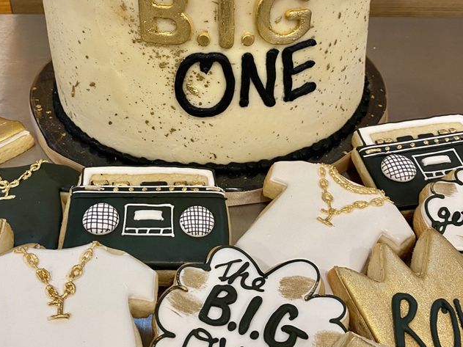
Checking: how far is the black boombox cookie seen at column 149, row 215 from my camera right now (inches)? 18.3 inches
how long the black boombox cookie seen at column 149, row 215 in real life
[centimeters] 8.7 centimeters
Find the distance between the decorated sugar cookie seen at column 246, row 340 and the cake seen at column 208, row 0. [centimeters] 17.4 centimeters
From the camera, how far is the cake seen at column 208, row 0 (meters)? 0.457 meters
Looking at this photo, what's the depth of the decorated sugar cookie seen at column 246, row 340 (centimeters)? 40.4 centimeters
